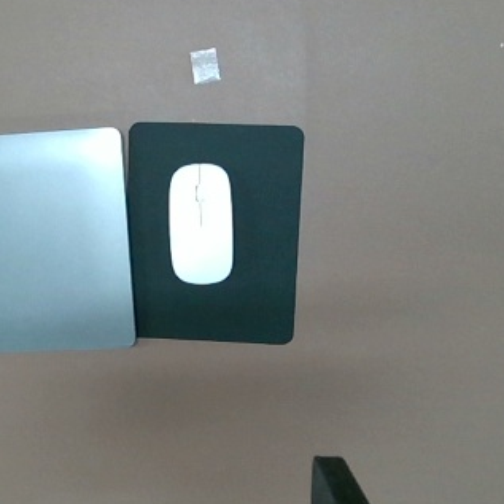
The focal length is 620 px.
The true width of the white mouse at 199,189 is 58 mm.
The estimated length of the white mouse at 199,189 is 113 mm.
